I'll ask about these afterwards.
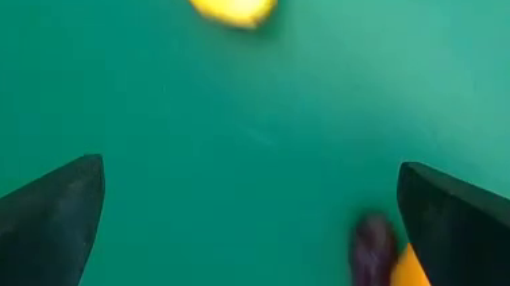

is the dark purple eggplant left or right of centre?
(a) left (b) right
(b) right
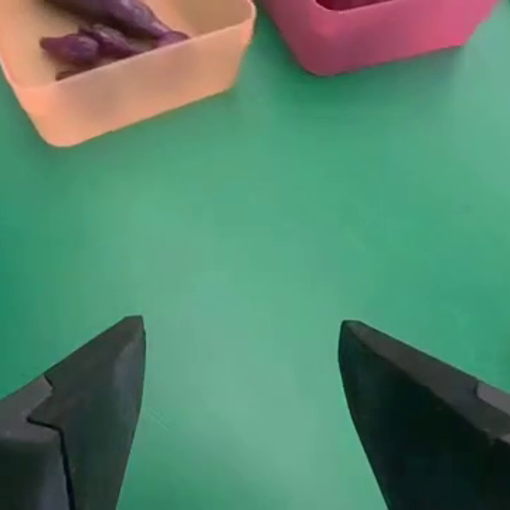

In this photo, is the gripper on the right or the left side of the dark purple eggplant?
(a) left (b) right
(b) right
